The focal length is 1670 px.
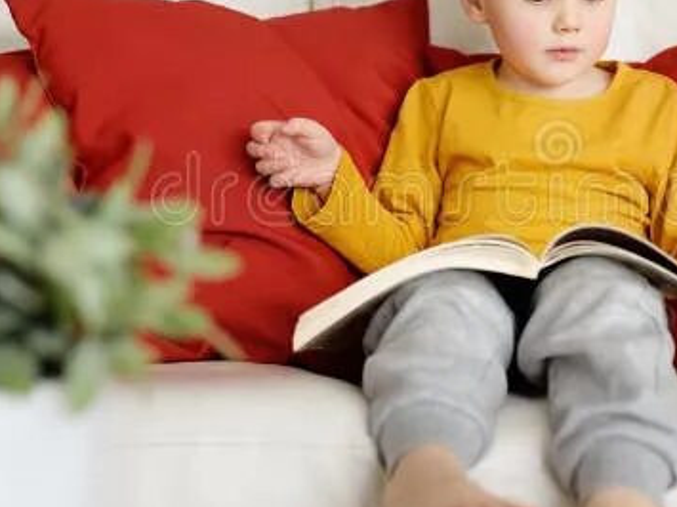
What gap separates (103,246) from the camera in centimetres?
65

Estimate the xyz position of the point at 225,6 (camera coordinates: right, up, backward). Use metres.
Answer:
(-0.14, 0.30, -2.01)

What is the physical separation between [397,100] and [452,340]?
54 centimetres

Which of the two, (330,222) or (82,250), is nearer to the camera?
(82,250)

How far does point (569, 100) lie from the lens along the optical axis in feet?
6.06

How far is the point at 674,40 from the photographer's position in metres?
2.08

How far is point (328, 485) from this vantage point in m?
1.41

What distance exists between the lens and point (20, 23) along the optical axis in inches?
73.4

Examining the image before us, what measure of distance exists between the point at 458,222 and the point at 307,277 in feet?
0.58

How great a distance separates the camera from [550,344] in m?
1.48

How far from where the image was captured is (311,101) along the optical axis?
1841mm

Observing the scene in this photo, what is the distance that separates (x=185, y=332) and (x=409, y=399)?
27.8 inches

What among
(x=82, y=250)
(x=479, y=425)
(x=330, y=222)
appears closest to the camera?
(x=82, y=250)

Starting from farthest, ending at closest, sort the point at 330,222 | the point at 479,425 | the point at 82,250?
the point at 330,222 > the point at 479,425 > the point at 82,250

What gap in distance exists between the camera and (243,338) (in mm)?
1714

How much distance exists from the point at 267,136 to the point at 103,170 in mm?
179

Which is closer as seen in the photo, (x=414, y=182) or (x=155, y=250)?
(x=155, y=250)

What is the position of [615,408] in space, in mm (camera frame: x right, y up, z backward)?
(227, -128, -1367)

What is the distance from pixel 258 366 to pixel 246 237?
0.52ft

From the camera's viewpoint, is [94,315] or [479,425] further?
[479,425]

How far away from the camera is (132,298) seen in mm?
668

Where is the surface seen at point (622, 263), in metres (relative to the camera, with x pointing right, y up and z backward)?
(0.27, -0.01, -1.56)

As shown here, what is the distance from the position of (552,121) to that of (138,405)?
2.03 feet
